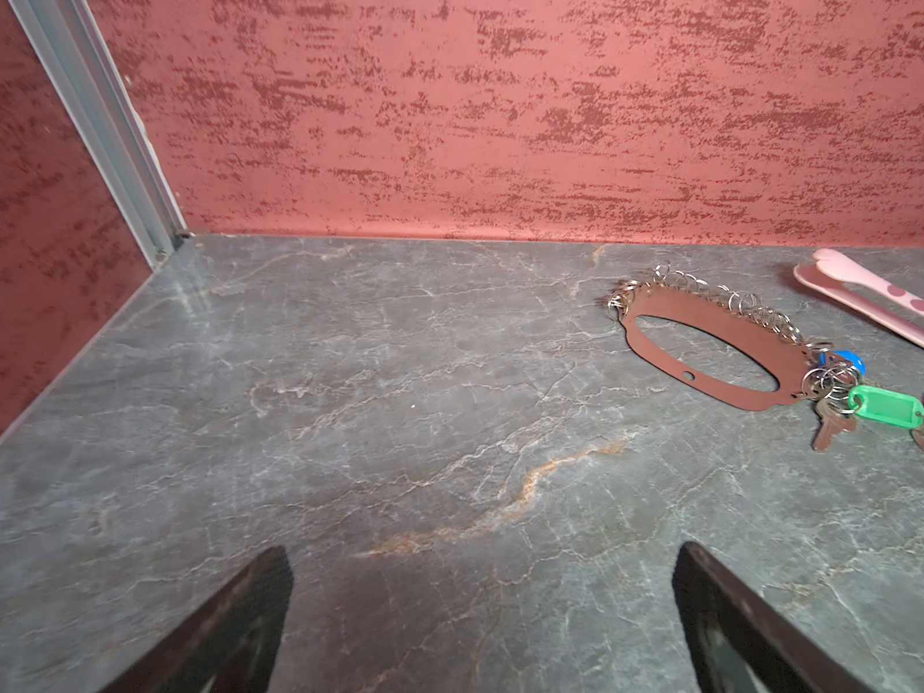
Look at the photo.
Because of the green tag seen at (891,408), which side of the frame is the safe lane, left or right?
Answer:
left
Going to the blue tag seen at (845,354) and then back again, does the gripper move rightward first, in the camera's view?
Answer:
yes
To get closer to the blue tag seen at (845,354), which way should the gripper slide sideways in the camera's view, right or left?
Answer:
right
